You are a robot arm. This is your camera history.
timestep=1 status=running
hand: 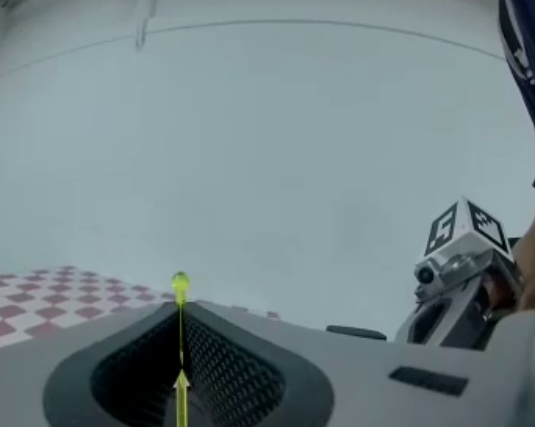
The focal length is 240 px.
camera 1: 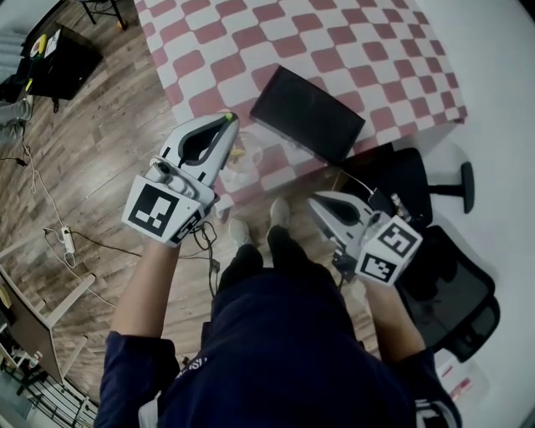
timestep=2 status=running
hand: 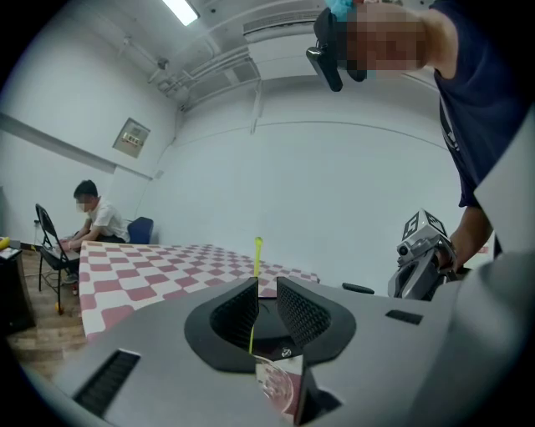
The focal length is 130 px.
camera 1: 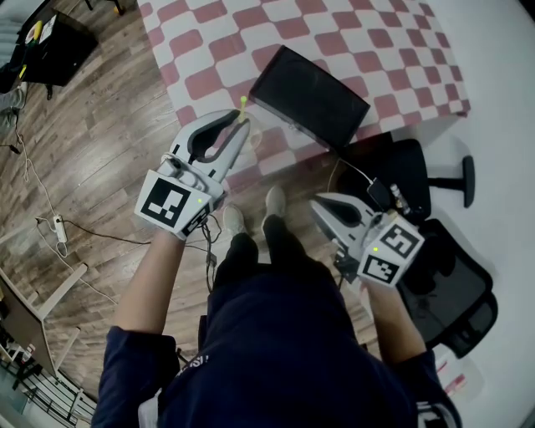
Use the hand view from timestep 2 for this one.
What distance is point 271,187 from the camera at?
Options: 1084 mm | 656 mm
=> 1084 mm
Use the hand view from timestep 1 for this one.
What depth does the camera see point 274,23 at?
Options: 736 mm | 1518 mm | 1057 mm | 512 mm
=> 1057 mm
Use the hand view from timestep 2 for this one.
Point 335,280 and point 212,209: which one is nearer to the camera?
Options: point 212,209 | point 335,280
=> point 335,280
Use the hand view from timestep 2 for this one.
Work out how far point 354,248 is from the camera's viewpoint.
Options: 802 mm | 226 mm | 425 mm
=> 802 mm
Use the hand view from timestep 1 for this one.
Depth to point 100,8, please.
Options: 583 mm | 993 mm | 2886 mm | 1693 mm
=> 993 mm
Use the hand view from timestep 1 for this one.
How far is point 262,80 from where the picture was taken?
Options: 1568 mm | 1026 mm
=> 1026 mm
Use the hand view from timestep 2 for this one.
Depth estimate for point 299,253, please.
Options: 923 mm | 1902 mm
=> 923 mm
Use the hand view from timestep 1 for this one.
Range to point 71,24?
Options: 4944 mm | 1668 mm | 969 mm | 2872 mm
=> 969 mm
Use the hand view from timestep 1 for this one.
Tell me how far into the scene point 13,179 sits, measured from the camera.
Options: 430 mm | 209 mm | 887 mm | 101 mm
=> 887 mm
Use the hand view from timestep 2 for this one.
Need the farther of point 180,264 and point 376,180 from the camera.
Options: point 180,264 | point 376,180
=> point 376,180
